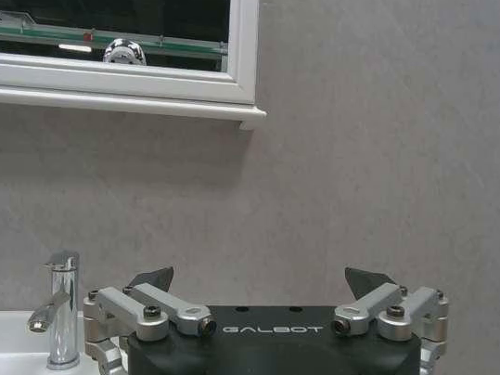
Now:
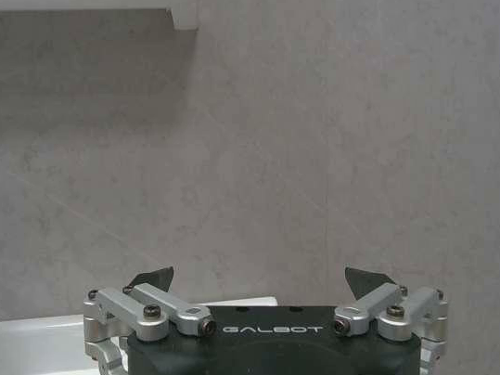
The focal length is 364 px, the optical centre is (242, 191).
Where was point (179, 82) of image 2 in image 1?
[238, 160]
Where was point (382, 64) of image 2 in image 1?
[366, 161]
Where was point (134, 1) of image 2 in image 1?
[227, 116]
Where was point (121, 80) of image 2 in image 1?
[202, 156]
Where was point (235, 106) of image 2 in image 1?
[271, 179]
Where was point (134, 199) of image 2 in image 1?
[199, 233]
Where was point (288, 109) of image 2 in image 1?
[305, 184]
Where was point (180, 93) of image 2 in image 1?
[237, 167]
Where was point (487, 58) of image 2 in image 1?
[434, 164]
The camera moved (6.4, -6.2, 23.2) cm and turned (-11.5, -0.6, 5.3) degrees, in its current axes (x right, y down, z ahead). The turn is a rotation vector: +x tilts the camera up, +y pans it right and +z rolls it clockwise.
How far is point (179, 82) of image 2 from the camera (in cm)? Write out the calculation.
In image 1: (238, 160)
Lens distortion: small
With the camera's turn undone = (238, 160) rotated by (11.5, 0.6, -5.3) degrees = (235, 85)
Shift in x = 235 − 179 = 56 px
Pixels from centre = 235 − 242 = -7 px
Depth = (focal length × move right − pixels from centre × move ahead) ÷ shift = (364 × 6.4 − (-7) × 23.2) ÷ 56 = (2329.6 − (-162.4)) ÷ 56 = 2492 ÷ 56 = 44.5 cm
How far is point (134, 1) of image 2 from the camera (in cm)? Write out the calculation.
In image 1: (227, 116)
Lens distortion: small
With the camera's turn undone = (227, 116) rotated by (11.5, 0.6, -5.3) degrees = (219, 37)
Shift in x = 219 − 134 = 85 px
Pixels from centre = 219 − 242 = -23 px
Depth = (focal length × move right − pixels from centre × move ahead) ÷ shift = (364 × 6.4 − (-23) × 23.2) ÷ 85 = (2329.6 − (-533.6)) ÷ 85 = 2863.2 ÷ 85 = 33.7 cm
